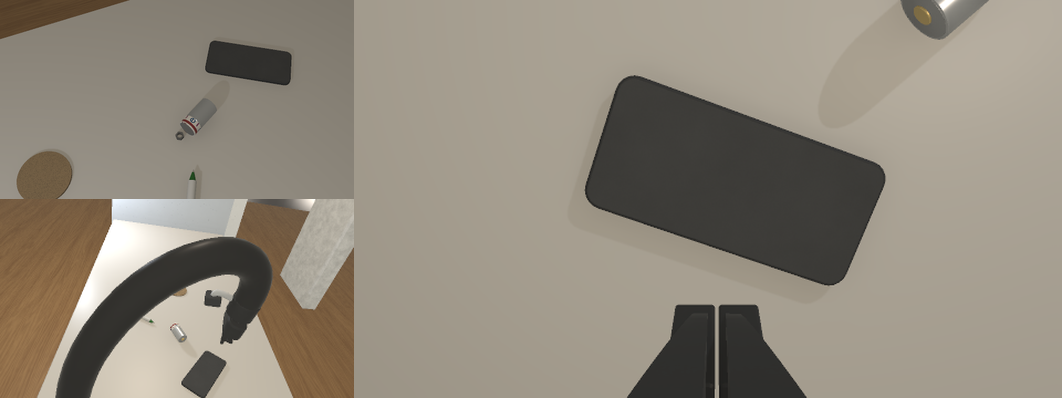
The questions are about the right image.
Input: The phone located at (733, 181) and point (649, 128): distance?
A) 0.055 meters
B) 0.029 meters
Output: A
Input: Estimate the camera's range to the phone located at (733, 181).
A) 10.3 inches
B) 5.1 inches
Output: A
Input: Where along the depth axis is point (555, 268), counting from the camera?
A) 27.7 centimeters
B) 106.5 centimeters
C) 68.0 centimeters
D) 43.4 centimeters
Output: A
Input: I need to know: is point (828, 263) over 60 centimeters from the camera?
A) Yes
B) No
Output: B
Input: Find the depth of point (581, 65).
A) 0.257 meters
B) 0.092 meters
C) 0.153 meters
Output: A
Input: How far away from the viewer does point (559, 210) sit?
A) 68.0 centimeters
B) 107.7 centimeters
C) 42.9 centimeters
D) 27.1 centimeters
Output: D
